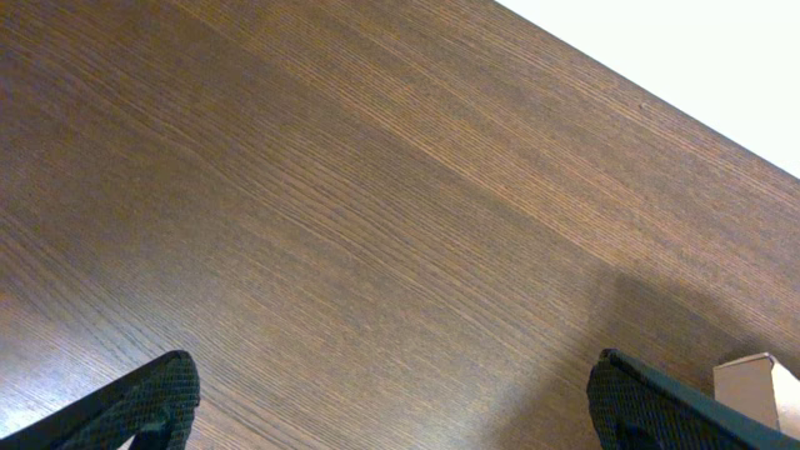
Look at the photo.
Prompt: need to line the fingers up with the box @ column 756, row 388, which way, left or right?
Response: right

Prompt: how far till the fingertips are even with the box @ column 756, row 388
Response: 15.5cm

